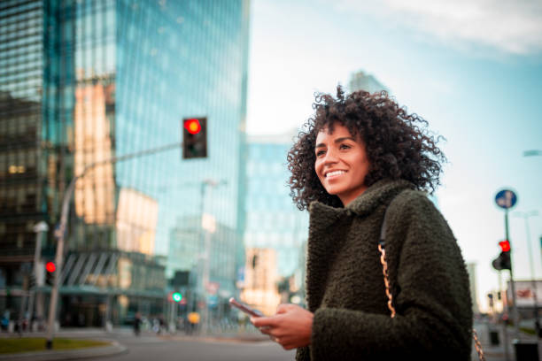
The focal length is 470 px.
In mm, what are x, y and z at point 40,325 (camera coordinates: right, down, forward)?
(-18666, 11715, 37938)

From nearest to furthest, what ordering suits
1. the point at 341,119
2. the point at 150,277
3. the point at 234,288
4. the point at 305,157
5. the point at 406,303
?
1. the point at 406,303
2. the point at 341,119
3. the point at 305,157
4. the point at 150,277
5. the point at 234,288

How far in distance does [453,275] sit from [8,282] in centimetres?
5078

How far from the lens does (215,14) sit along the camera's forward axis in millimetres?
67062

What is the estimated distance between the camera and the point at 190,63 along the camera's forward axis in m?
58.2

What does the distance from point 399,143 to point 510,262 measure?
11007 mm

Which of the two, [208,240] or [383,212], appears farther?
[208,240]

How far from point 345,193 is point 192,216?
5507 centimetres

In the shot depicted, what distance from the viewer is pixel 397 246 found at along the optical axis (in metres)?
1.57

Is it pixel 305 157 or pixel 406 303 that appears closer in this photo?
pixel 406 303

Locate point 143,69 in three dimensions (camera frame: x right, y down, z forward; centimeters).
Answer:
(-1280, -1112, 4691)

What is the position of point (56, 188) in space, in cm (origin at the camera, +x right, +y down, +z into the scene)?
(-2002, 78, 4372)

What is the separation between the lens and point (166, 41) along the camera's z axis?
5200cm

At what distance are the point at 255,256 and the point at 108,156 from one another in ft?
64.6

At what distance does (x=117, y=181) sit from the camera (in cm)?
4256

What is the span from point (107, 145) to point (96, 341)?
79.3 ft

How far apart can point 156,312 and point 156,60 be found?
26.1 meters

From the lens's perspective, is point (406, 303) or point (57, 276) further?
point (57, 276)

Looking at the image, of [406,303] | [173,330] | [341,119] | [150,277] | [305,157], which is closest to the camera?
[406,303]

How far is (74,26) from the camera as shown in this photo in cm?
4528

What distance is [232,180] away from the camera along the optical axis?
69938 millimetres

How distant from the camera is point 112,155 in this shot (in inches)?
1658

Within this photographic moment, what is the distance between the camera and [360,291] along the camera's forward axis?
1.64m
